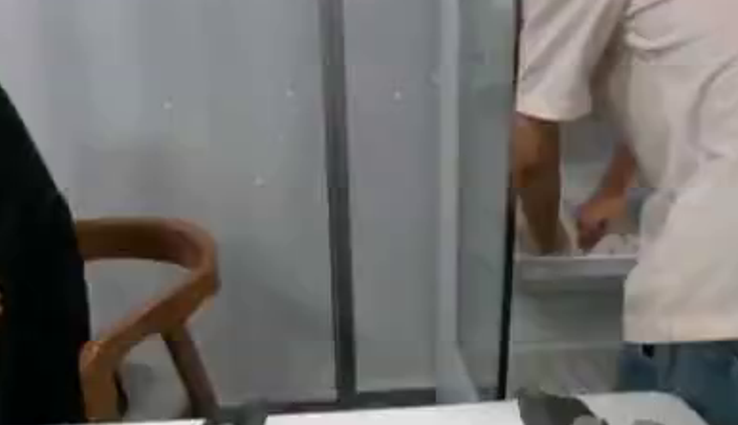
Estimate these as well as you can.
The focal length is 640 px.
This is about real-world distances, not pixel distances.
How far is the spot at (494, 284) away from the spot at (440, 314)? Reply in plain English. -> distance from the spot at (494, 284) to the spot at (440, 314) is roughly 0.67 metres
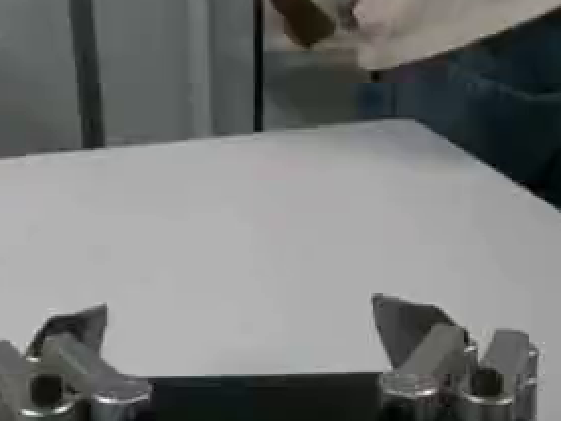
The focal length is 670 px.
How far is the spot at (422, 276) away from the spot at (476, 298)? Reply in plain English. -> distance from the spot at (422, 276) to the spot at (476, 298) is roughly 0.04 metres
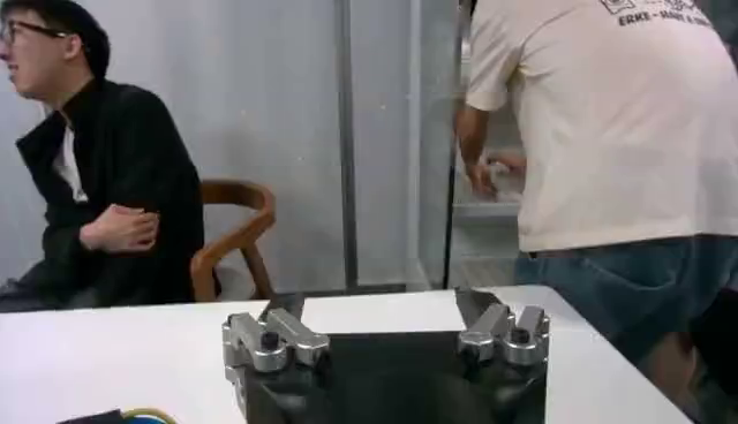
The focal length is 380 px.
How far is the spot at (46, 31) away from the spot at (714, 85)? Reply in plain English. -> distance from the spot at (46, 31) to the spot at (714, 85) is roughly 1.33 metres
